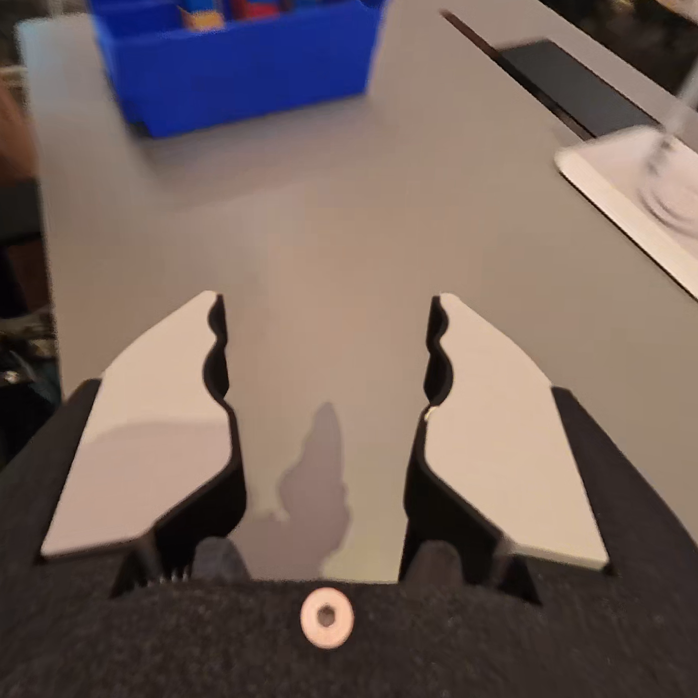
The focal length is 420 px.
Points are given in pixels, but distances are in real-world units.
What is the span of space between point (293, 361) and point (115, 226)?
221 mm

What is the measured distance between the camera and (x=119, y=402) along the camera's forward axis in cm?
8.2

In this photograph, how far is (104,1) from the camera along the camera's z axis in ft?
1.523

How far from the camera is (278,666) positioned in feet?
0.154

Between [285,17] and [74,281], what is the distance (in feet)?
1.032

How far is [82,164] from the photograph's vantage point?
0.413 meters

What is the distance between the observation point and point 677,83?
1.962 metres

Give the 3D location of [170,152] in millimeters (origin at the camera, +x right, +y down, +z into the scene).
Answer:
(-193, -212, 432)

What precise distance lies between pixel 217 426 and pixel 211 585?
3.0cm

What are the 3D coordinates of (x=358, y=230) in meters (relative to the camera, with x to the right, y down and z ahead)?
(0.007, -0.115, 0.400)

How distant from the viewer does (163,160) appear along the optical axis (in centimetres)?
42.6

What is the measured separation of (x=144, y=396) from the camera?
0.274ft

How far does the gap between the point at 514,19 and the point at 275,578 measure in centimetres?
79.2

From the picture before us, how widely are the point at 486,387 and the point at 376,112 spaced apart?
494 millimetres

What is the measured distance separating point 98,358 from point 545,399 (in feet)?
1.069

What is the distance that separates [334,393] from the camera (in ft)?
1.050

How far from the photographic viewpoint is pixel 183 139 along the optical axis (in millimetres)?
443

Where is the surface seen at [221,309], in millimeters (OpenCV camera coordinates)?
(-39, -12, 125)
